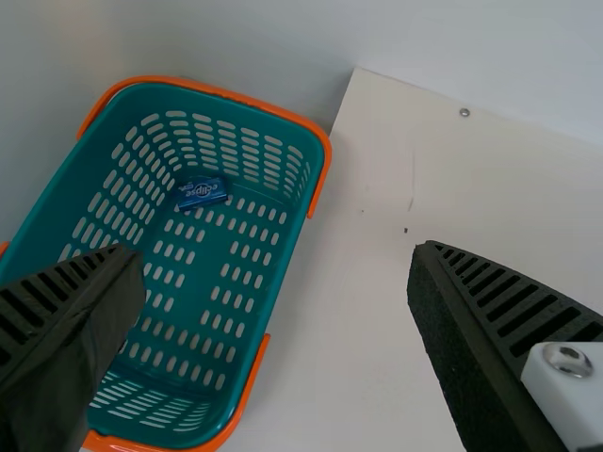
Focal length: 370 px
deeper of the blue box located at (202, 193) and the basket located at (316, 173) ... blue box
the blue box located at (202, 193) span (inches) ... 3
